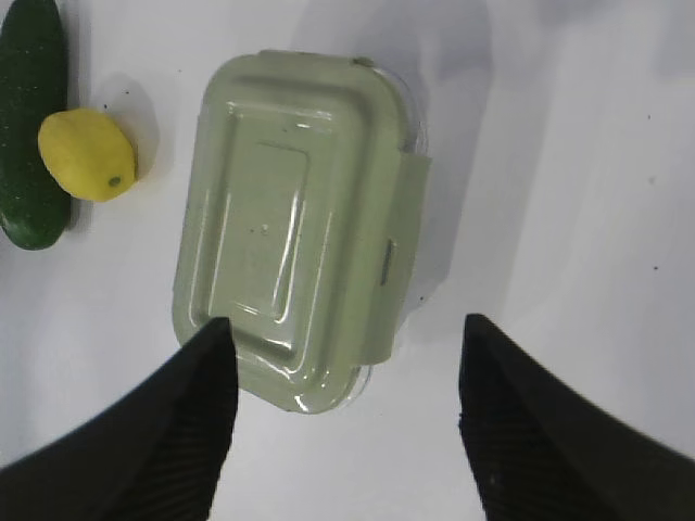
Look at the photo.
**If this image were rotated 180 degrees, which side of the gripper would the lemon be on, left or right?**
Right.

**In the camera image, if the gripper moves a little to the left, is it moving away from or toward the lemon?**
Toward.

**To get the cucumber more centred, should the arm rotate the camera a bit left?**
Yes.

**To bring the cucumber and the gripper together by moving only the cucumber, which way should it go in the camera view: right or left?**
Right.

